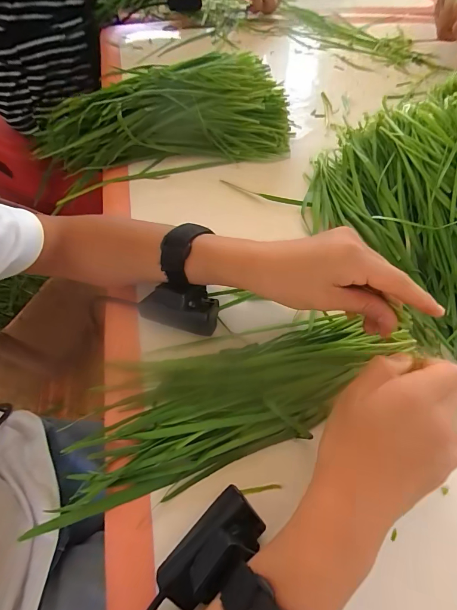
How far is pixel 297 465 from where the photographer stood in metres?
0.26

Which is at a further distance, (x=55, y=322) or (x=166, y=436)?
(x=55, y=322)

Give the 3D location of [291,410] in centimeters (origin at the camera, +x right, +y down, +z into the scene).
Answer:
(5.1, 8.5, 26.8)

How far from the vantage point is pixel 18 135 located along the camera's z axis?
33.93 inches

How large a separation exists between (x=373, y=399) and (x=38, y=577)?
1.147ft

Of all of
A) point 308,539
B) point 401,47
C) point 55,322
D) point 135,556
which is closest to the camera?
point 308,539

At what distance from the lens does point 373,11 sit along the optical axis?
2.425 feet

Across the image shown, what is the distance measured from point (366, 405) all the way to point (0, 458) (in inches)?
13.93

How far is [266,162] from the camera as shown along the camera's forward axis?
45.1cm

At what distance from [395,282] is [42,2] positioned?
0.85m

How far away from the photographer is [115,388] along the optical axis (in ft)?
0.98

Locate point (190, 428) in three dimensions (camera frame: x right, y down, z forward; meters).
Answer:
(-0.029, 0.095, 0.259)

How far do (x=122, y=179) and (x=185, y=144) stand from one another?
97mm

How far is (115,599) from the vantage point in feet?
0.75

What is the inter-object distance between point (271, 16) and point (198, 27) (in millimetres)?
162

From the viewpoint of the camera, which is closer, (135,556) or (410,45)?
(135,556)

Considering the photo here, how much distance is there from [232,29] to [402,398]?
0.73 metres

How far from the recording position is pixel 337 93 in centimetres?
55.6

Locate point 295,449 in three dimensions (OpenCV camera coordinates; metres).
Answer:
(0.054, 0.116, 0.269)

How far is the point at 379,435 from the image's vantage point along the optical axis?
0.20 meters

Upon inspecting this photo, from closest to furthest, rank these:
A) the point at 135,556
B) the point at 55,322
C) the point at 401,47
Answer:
the point at 135,556 < the point at 401,47 < the point at 55,322

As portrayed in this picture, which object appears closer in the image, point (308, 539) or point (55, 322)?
point (308, 539)

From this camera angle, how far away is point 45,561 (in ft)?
1.07
